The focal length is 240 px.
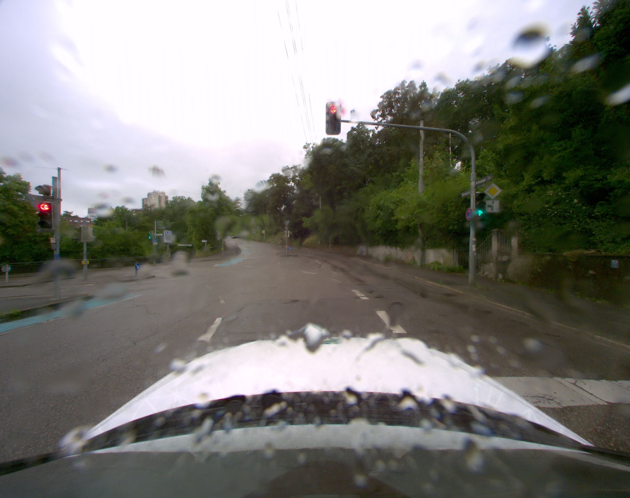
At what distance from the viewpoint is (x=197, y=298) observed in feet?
24.6

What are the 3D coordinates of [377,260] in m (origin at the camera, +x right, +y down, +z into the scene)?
(5.01, 1.07, 20.20)

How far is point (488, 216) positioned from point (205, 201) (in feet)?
125

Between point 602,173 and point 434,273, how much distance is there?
21.7 ft

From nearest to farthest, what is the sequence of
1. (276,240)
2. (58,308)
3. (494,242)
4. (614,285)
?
1. (614,285)
2. (58,308)
3. (494,242)
4. (276,240)

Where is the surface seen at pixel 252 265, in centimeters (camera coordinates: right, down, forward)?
(-520, 138, 1839)

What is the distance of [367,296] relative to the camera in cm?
741

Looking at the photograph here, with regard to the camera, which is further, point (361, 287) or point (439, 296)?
point (361, 287)

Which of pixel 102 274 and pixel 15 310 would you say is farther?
pixel 102 274

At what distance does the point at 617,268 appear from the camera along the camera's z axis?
5.63m

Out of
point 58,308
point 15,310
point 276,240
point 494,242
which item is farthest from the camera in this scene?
point 276,240

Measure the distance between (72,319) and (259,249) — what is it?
116 feet

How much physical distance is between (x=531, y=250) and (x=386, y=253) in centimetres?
1386

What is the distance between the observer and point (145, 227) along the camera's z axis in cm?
7026

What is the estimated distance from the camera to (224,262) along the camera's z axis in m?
23.2

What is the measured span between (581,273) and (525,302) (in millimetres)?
2015

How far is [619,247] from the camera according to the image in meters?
5.77

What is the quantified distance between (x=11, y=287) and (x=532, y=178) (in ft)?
80.1

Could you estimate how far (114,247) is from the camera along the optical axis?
76.6ft

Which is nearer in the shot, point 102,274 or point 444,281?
point 444,281

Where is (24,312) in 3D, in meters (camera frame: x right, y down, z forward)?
(-7.93, 1.71, 6.33)

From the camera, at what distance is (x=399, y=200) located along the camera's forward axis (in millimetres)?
18528

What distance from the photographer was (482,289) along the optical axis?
7.63 meters
